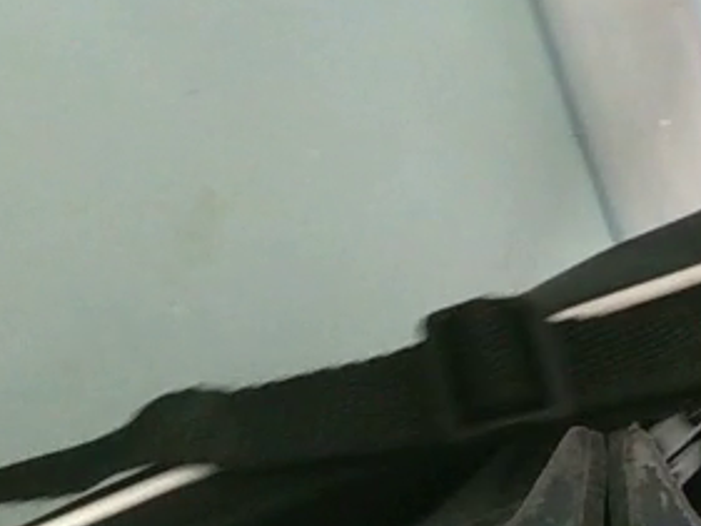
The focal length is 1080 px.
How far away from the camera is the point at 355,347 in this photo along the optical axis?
16.12 inches

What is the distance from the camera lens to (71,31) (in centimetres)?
33.8

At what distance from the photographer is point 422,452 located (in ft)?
0.499

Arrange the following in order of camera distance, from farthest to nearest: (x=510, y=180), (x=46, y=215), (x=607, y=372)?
(x=510, y=180)
(x=46, y=215)
(x=607, y=372)

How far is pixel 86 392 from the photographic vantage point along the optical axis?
13.19 inches

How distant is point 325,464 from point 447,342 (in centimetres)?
2.4

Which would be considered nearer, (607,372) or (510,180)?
(607,372)

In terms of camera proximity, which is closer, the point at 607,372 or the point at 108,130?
the point at 607,372

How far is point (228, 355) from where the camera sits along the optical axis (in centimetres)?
37.0

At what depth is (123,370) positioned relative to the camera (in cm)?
34.4

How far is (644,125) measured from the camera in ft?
1.584

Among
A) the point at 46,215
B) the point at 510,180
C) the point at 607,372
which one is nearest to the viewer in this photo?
the point at 607,372

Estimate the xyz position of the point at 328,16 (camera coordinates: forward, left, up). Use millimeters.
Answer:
(407, 6, 89)

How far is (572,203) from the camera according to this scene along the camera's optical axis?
0.508 m

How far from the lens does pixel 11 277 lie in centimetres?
32.2

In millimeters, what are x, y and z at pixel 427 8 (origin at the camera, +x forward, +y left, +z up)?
(443, -33, 102)

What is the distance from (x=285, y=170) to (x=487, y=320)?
0.240 m

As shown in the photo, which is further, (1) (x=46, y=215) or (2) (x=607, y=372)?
(1) (x=46, y=215)

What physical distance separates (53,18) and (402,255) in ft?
0.503

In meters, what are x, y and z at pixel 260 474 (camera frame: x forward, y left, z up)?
(0.153, 0.012, -0.029)

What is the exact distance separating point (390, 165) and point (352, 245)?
38 mm

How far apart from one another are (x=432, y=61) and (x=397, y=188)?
57 millimetres

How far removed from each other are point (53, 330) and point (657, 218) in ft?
0.946
